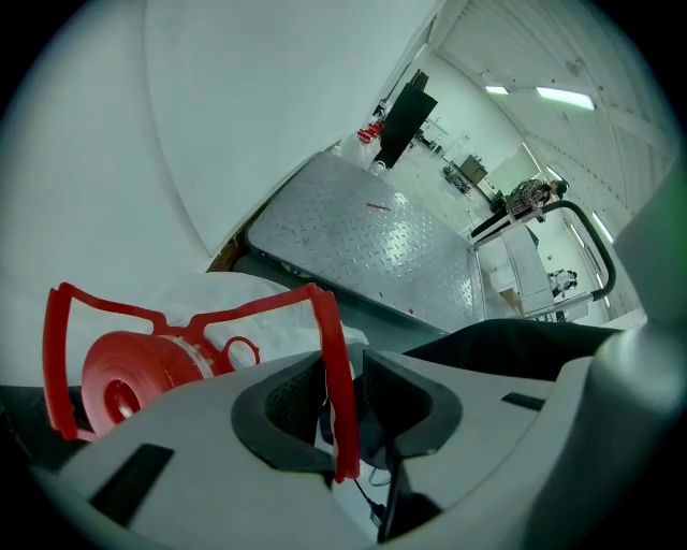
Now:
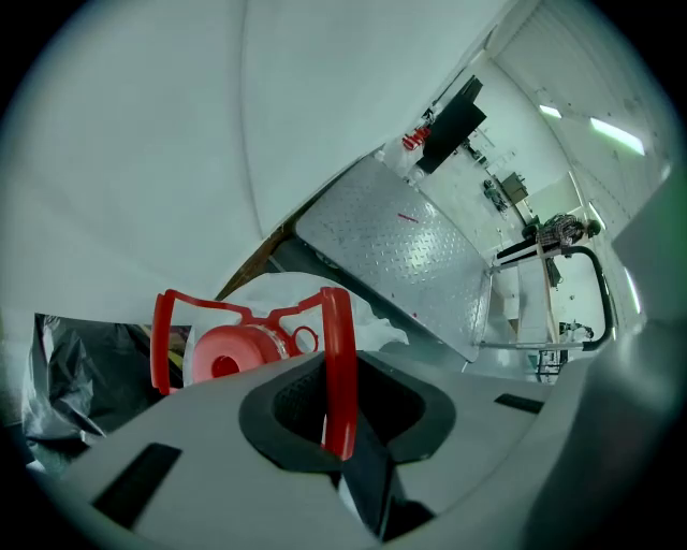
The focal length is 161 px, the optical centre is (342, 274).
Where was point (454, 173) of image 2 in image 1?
[413, 165]
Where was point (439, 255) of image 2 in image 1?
[420, 240]
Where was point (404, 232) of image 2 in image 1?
[377, 222]
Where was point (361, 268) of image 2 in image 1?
[336, 269]
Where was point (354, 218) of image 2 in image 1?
[318, 215]
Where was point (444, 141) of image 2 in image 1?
[399, 135]
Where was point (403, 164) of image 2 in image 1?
[362, 159]
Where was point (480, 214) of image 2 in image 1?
[446, 199]
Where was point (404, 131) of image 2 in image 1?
[358, 127]
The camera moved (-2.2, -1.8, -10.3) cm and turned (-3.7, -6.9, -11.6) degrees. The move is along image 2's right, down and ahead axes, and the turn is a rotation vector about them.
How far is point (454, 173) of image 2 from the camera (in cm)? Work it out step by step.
In image 1: (413, 165)
Lens distortion: too large to triangulate
Depth ≈ 232.4 cm
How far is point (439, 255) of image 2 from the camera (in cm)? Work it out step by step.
In image 1: (420, 240)
Lens distortion: too large to triangulate
Depth ≈ 72.1 cm
